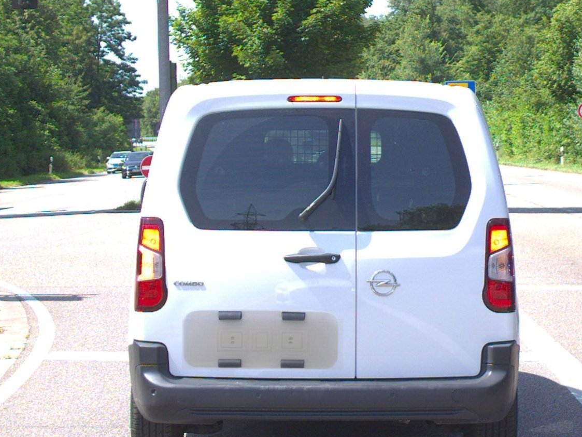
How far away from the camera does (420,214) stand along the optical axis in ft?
30.3

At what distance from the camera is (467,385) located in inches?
305

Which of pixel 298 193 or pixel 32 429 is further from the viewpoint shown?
pixel 32 429

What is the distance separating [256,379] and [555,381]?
4149 mm

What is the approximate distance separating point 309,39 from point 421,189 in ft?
134

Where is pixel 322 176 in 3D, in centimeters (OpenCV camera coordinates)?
(16, -21, 881)

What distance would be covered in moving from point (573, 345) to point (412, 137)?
5.90 meters

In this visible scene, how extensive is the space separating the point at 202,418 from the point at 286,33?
4196 cm

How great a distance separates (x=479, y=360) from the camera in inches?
305

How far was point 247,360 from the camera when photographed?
788 cm

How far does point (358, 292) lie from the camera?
765 centimetres

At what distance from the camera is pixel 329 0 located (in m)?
49.1

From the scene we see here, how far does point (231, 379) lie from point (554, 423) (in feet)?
8.62

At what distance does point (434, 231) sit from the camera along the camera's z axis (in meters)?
7.75

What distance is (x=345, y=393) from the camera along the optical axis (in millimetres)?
7683

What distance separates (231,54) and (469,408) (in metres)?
42.6

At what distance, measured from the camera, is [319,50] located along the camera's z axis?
162ft

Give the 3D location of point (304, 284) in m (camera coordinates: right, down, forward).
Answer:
(0.06, 0.28, 7.68)

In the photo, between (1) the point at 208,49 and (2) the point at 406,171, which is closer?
(2) the point at 406,171

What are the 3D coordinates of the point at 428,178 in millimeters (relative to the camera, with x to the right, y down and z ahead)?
(600, -171, 7712)

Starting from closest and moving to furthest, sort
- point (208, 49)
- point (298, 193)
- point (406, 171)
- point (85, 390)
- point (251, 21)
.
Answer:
point (298, 193) < point (406, 171) < point (85, 390) < point (251, 21) < point (208, 49)

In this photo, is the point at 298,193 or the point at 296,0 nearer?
the point at 298,193

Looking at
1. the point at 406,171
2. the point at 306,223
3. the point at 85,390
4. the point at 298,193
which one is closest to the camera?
the point at 306,223
